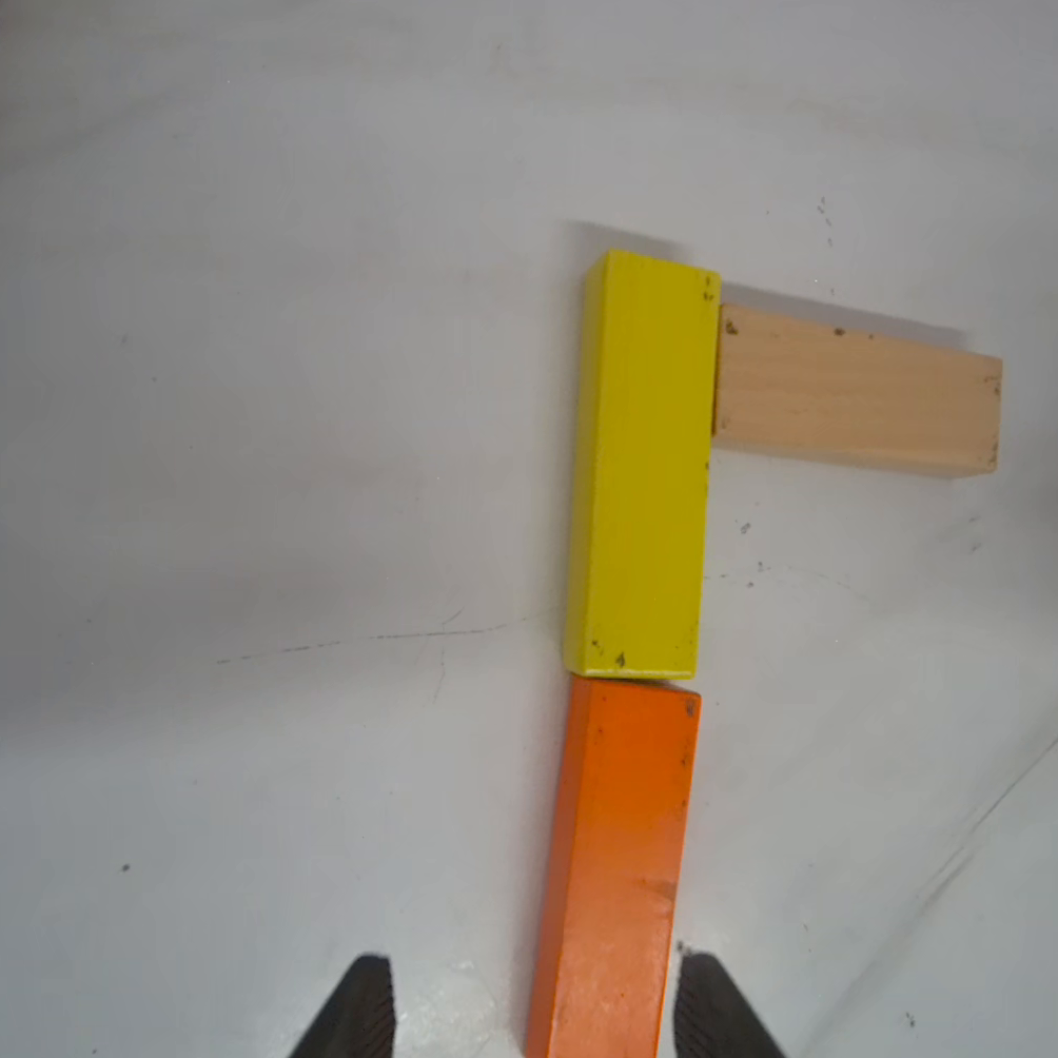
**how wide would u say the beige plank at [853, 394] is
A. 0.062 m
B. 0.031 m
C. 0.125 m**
B

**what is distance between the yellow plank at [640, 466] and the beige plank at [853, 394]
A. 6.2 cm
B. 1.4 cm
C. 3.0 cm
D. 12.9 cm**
A

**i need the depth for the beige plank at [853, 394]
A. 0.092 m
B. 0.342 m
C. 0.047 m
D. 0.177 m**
D

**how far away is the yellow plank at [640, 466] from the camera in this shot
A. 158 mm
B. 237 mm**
A

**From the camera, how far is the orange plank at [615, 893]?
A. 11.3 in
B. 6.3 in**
B

